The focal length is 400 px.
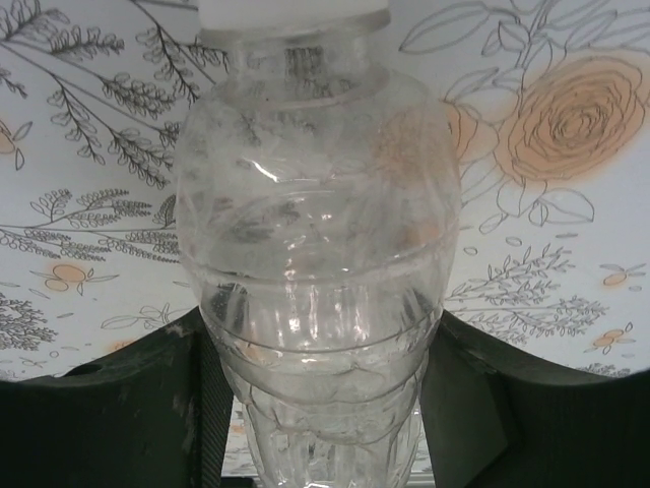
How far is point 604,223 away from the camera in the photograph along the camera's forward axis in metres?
0.140

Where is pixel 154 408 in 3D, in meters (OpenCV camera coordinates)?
(-0.030, 0.029, 0.071)

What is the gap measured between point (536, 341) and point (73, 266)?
215 mm

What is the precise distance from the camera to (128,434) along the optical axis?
62 mm

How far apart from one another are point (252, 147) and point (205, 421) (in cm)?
6.8

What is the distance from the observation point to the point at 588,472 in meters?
0.045

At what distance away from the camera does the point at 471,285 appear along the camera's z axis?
16.6cm

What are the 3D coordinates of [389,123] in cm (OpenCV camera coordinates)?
(1.7, -3.0, 9.8)

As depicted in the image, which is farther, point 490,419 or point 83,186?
point 83,186

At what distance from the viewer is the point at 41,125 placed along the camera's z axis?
0.107 metres

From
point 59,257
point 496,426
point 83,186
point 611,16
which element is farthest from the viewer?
point 59,257

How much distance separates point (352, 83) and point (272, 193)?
0.109 feet

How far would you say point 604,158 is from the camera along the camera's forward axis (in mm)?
119

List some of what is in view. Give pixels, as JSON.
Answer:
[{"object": "white cap", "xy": [295, 11]}, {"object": "clear bottle", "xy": [321, 264]}]

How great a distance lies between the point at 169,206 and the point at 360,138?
0.227 feet

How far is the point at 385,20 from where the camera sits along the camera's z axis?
0.090m

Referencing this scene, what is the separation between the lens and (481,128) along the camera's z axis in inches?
4.37

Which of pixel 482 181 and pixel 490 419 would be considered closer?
pixel 490 419
